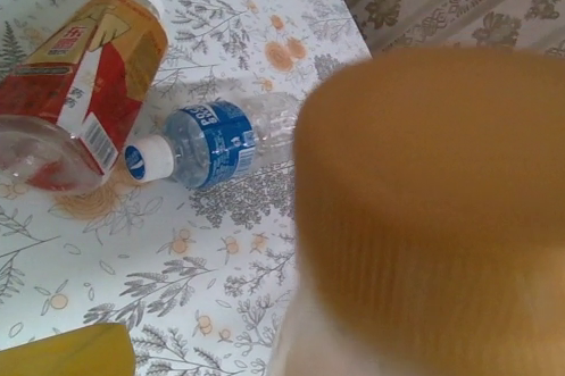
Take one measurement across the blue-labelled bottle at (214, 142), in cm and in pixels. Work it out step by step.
Actual size ≈ 5.9 cm
Edge pixels: (205, 104), (224, 180)
Size in the image = √((224 - 205)² + (180 - 104)²) = 78 px
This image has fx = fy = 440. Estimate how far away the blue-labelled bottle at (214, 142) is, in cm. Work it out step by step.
Depth = focal length × actual size / size in the image = 440 × 5.9 / 78 = 33.3 cm
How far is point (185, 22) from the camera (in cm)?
43.6
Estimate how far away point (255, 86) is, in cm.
47.2
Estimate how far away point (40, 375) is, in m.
0.069
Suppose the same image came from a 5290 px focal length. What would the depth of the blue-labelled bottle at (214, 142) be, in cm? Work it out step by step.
Depth = focal length × actual size / size in the image = 5290 × 5.9 / 78 = 400.1 cm
